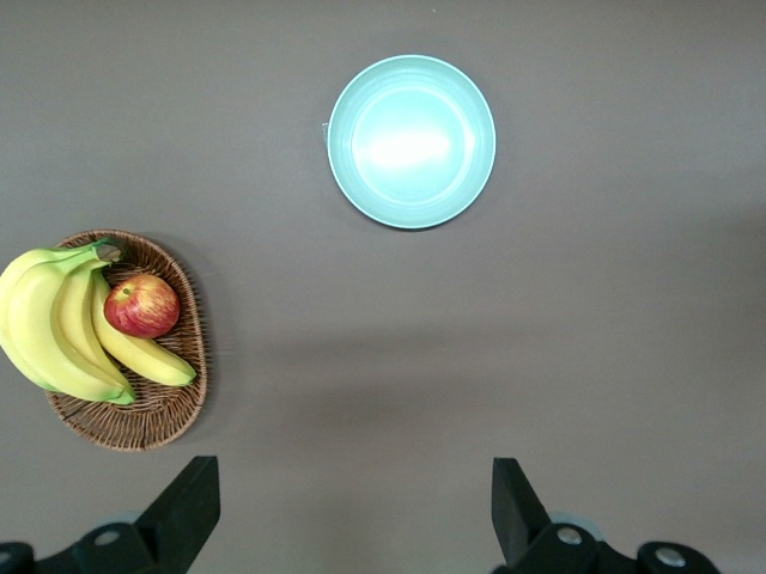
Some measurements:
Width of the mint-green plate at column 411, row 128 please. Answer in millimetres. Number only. 197
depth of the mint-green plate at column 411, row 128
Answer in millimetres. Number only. 554
